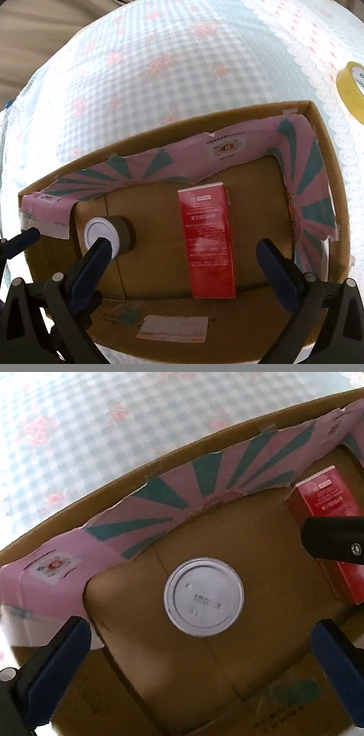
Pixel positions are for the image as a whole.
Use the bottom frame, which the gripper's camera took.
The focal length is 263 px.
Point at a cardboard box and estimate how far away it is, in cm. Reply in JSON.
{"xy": [185, 460], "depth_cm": 14.3}
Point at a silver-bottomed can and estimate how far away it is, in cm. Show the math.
Pixel: (203, 596)
Endpoints: (163, 597), (243, 597)
Span in the image = 243 - 163 = 80 px
Actual span: about 4.8 cm
Depth = focal length * actual span / span in the image = 263 * 4.8 / 80 = 15.8 cm
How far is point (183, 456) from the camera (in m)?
0.141
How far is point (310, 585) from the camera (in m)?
0.197
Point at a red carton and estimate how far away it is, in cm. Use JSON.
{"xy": [328, 495], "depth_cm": 17.7}
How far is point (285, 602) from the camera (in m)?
0.193
